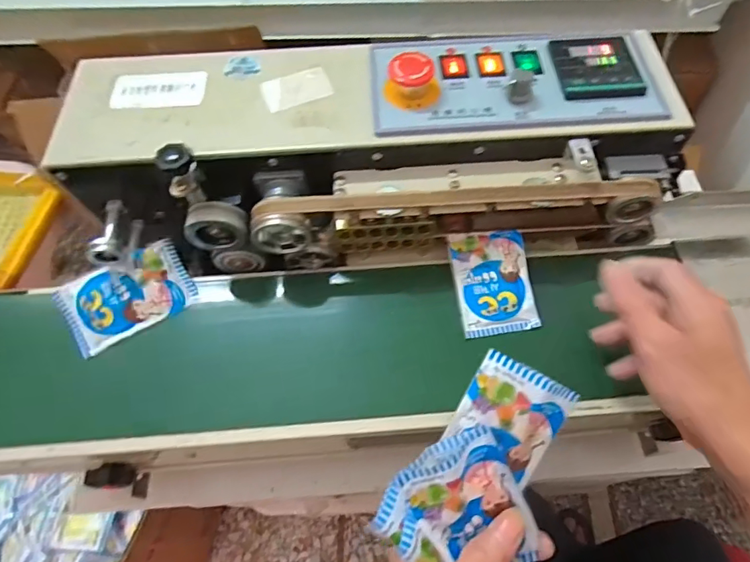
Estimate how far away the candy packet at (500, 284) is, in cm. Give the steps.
Edge pixels: (483, 232), (504, 333)
Actual size ≈ 9.2 cm
Apparent size = √((504 − 483)² + (333 − 232)²) = 103 px
Focal length ≈ 480 px
Distance = focal length × actual size / apparent size = 480 × 9.2 / 103 = 42.9 cm
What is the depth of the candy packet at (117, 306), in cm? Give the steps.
Edge pixels: (68, 325), (185, 267)
Actual size ≈ 11.6 cm
Apparent size = √((185 − 68)² + (325 − 267)²) = 131 px
Distance = focal length × actual size / apparent size = 480 × 11.6 / 131 = 42.5 cm
